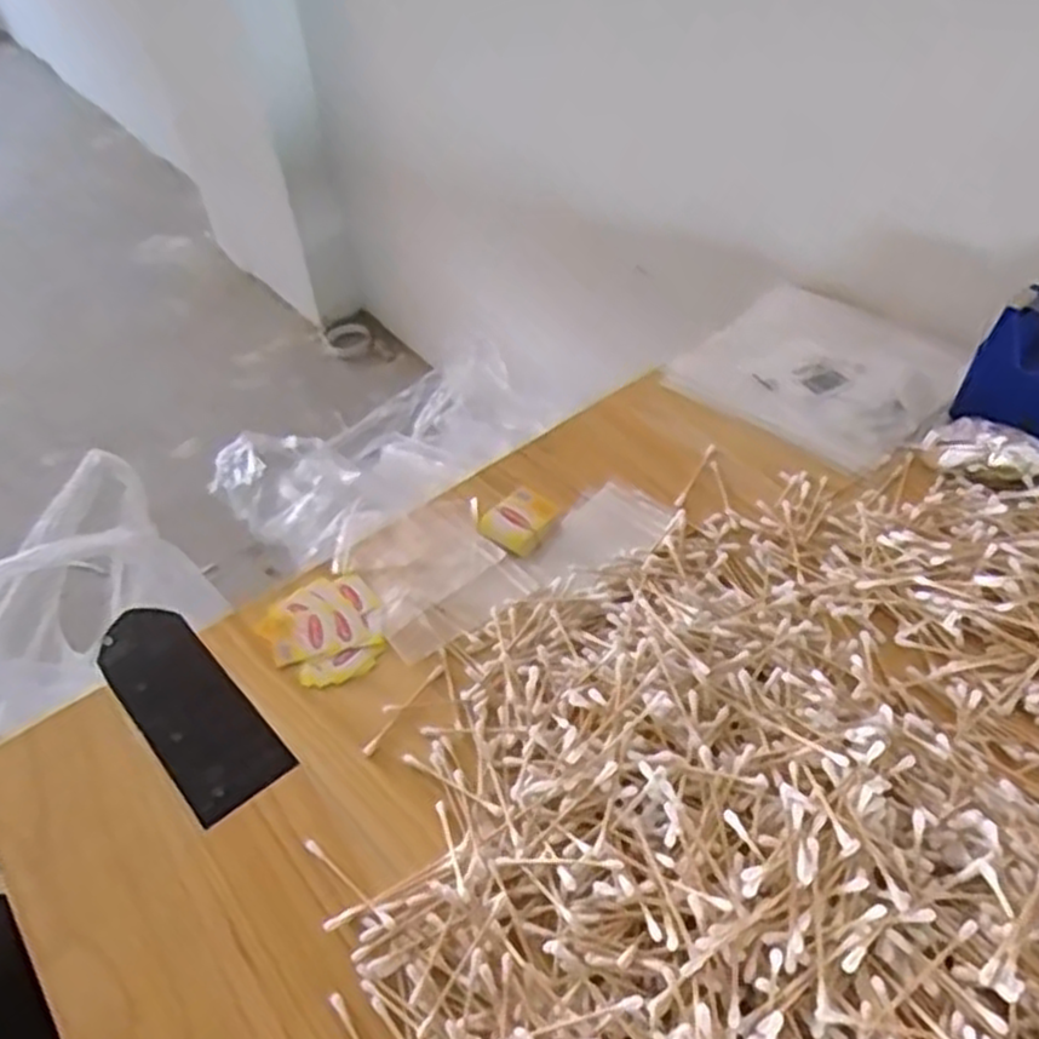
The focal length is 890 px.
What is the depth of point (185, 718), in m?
0.567
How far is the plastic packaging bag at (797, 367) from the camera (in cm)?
74.1
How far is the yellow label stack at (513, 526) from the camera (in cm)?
63.5
